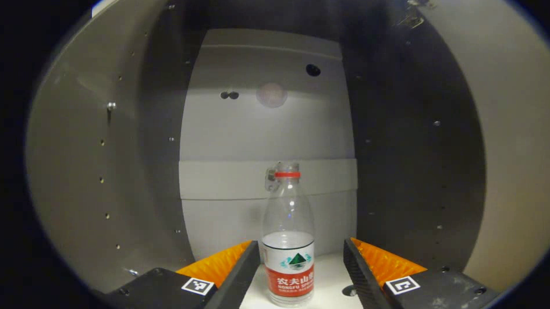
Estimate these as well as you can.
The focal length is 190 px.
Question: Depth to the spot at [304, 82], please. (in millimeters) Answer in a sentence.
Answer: It's about 376 millimetres away.

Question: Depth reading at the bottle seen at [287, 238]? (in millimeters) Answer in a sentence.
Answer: It's 182 millimetres away.

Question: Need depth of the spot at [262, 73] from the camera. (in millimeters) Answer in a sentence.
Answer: Its depth is about 364 millimetres.

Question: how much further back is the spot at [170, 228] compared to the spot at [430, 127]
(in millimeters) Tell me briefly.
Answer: About 54 millimetres.

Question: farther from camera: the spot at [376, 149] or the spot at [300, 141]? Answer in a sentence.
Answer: My answer is the spot at [300, 141].

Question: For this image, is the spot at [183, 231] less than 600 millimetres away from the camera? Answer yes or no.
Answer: Yes

